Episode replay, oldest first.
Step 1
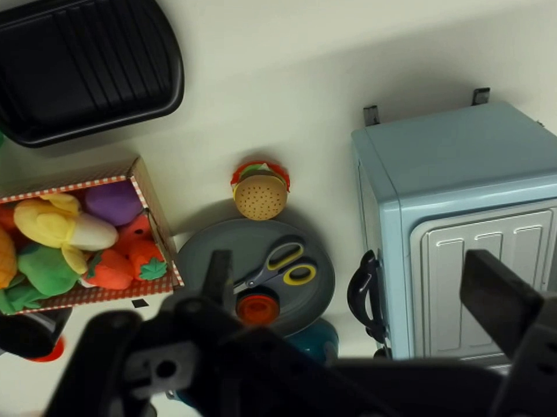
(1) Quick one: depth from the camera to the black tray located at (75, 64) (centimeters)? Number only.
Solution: 50
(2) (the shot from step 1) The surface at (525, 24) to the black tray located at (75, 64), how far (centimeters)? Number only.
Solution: 53
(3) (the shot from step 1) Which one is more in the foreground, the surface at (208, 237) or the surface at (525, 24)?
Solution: surface at (525, 24)
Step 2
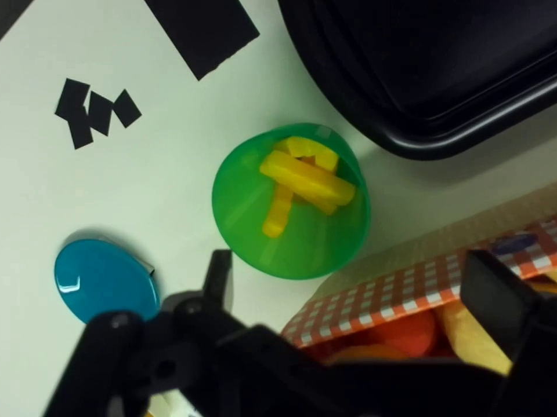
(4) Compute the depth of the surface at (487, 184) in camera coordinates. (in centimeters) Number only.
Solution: 26
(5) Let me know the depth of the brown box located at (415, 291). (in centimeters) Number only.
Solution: 19
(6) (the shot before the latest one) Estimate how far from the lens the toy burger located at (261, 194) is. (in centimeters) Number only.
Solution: 54
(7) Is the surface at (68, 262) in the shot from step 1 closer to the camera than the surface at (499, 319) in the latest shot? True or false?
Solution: False.
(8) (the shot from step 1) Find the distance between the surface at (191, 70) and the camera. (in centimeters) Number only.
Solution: 52
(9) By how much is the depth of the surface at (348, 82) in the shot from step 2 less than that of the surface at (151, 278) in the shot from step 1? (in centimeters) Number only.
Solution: 34
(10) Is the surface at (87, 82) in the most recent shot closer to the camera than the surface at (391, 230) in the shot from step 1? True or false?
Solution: True.
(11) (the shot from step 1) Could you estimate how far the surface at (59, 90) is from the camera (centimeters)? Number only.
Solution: 52
